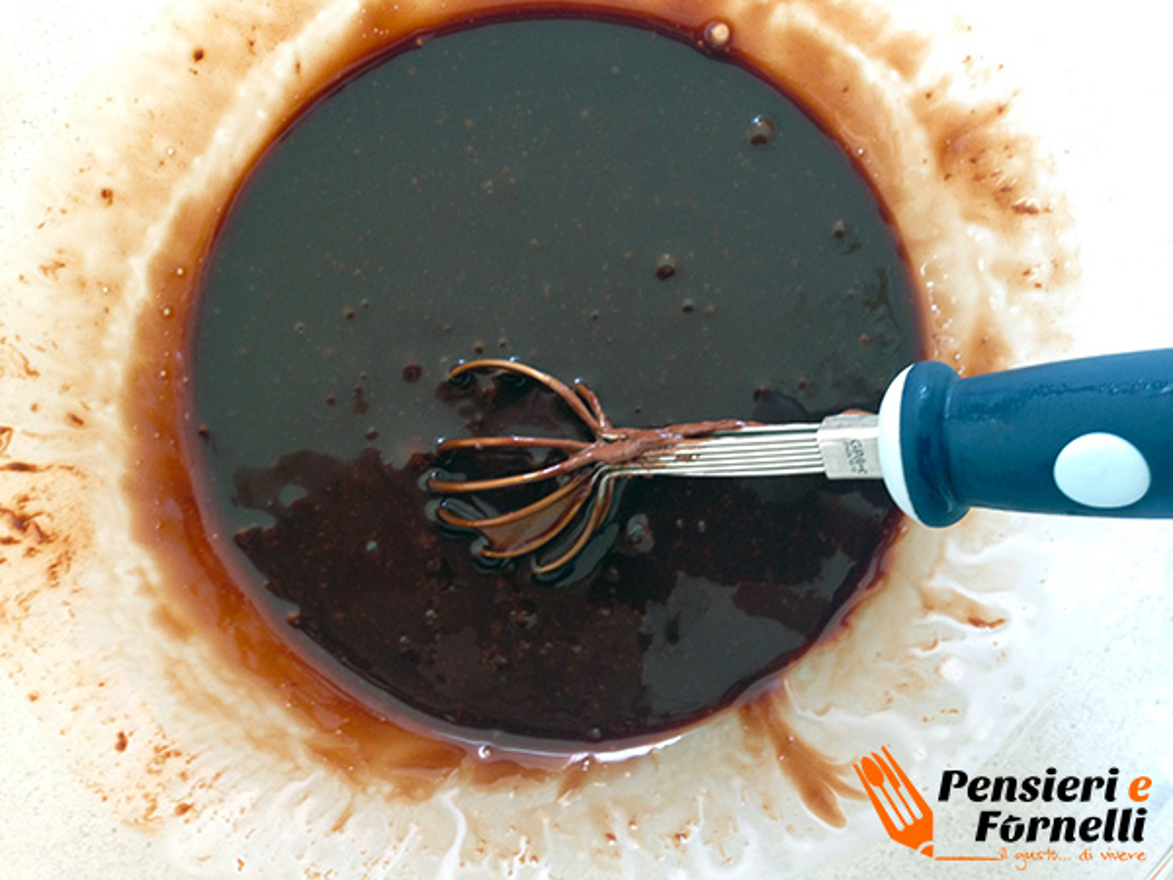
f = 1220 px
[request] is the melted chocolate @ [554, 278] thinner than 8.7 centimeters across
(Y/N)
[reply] N
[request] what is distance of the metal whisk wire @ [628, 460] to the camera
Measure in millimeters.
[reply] about 294 millimeters
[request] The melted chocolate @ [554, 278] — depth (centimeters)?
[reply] about 31.1 centimeters
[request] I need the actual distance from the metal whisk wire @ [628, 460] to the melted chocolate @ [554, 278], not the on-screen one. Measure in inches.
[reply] about 2.1 inches
